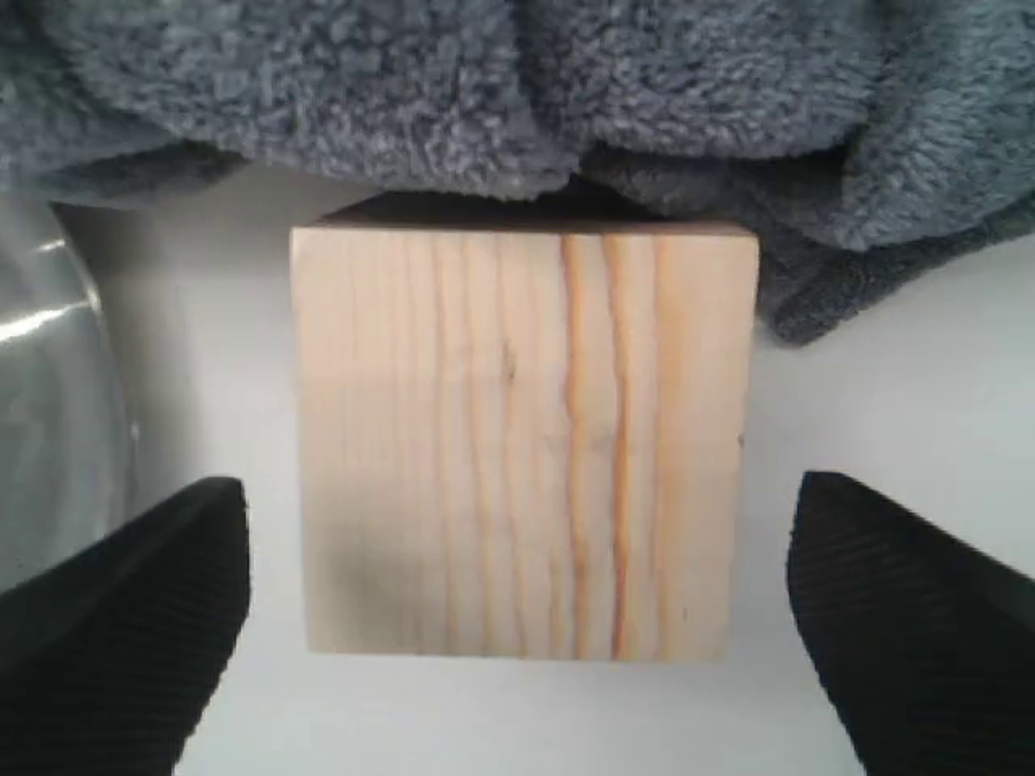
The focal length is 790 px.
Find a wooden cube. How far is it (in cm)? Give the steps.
Pixel: (526, 445)
Edges: (299, 416), (742, 430)
Size in the image = sqrt((742 - 299)^2 + (430 - 416)^2) = 443 px
Physical size ≈ 7.6 cm
Depth = focal length * physical size / size in the image = 790 * 7.6 / 443 = 13.6 cm
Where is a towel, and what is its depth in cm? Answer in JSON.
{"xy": [518, 97], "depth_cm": 10.5}
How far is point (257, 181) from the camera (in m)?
0.207
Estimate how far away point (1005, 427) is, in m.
0.219
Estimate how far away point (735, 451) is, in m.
0.138
